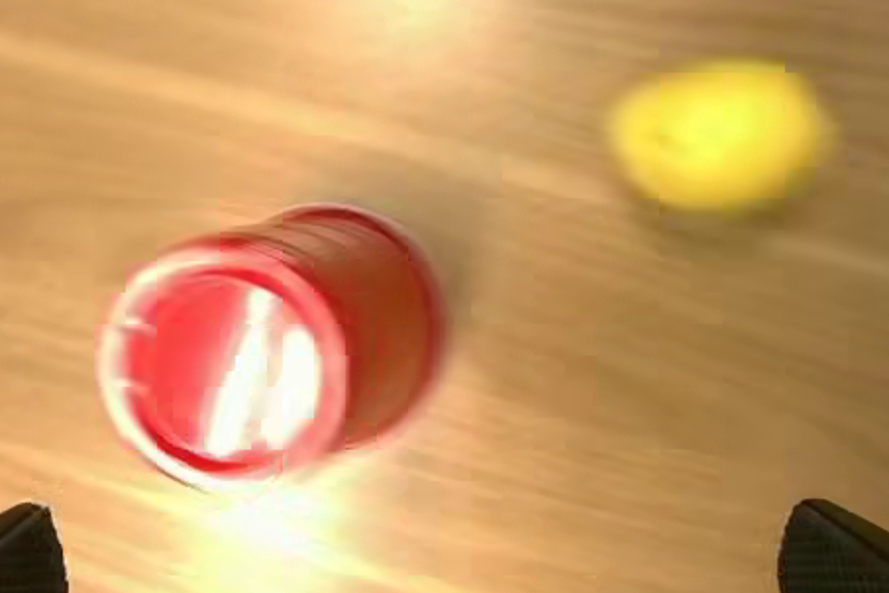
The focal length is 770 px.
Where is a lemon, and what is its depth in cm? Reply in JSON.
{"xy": [729, 134], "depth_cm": 23.8}
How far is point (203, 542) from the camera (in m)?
0.306
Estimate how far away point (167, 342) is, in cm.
18.7
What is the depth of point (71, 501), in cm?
31.2
